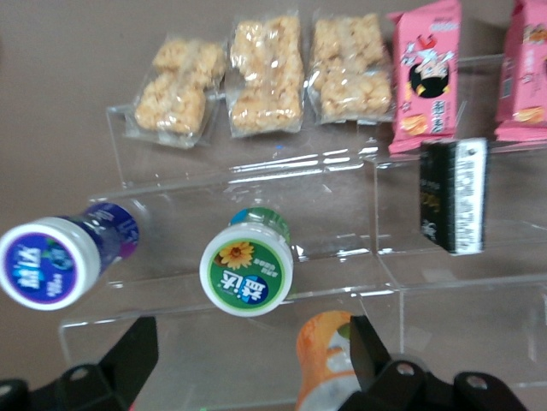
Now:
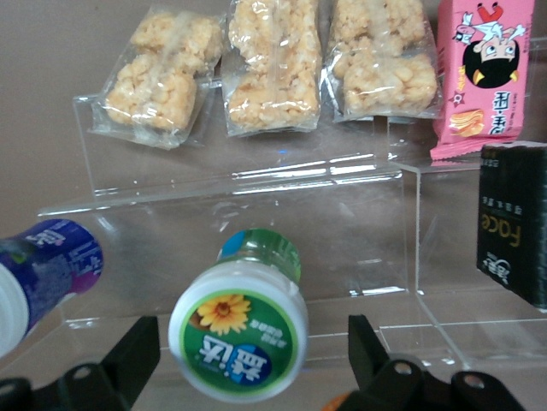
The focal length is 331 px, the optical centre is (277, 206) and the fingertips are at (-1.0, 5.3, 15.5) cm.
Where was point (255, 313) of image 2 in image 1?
[257, 254]
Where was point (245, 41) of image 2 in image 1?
[243, 62]
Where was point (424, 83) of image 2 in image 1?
[381, 94]
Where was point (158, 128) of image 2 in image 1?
[177, 132]
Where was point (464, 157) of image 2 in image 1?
[414, 150]
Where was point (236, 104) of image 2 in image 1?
[237, 112]
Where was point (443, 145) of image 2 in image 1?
[398, 142]
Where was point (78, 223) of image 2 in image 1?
[120, 206]
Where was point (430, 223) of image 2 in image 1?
[388, 201]
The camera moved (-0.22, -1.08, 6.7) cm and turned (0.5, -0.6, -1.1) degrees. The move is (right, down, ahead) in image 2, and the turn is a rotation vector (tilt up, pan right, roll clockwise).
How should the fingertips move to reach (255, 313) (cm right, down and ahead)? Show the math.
Same point in image 1: (257, 254)
Lens distortion: small
Corrected for the turn = (257, 254) rotated by (-0.5, 0.6, 1.1) degrees = (260, 257)
Parallax in y = 257 − 313 = -56 px
Pixels from centre = 257 − 206 = 51 px
Depth = (focal length × move down − pixels from centre × move ahead) ÷ parallax = (331 × (-1.08) − 51 × 6.7) ÷ (-56) = (-357.48 − 341.7) ÷ (-56) = -699.18 ÷ (-56) = 12.5 cm
Right of the camera = (x − centre x) × depth ÷ focal length = (255 − 277) × 12.5 ÷ 331 = -0.8 cm
Down from the camera = (y − centre y) × depth ÷ focal length = (313 − 206) × 12.5 ÷ 331 = 4.0 cm
From the fingertips = (right, down, depth) − fingertips = (-0.8, 4.0, 12.5) − (-1.0, 5.3, 15.5) = (0.2, -1.3, -3.0) cm
If I closed now, would that point be between the fingertips? maybe
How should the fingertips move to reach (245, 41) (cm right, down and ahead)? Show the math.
Same point in image 1: (243, 62)
Lens distortion: small
Corrected for the turn = (243, 62) rotated by (-0.5, 0.6, 1.1) degrees = (249, 65)
Parallax in y = 65 − 41 = 24 px
Pixels from centre = 65 − 206 = -141 px
Depth = (focal length × move down − pixels from centre × move ahead) ÷ parallax = (331 × (-1.08) − (-141) × 6.7) ÷ 24 = (-357.48 − (-944.7)) ÷ 24 = 587.22 ÷ 24 = 24.5 cm
Right of the camera = (x − centre x) × depth ÷ focal length = (245 − 277) × 24.5 ÷ 331 = -2.4 cm
Down from the camera = (y − centre y) × depth ÷ focal length = (41 − 206) × 24.5 ÷ 331 = -12.2 cm
From the fingertips = (right, down, depth) − fingertips = (-2.4, -12.2, 24.5) − (-1.0, 5.3, 15.5) = (-1.4, -17.5, 9.0) cm
If I closed now, would that point be between the fingertips? no
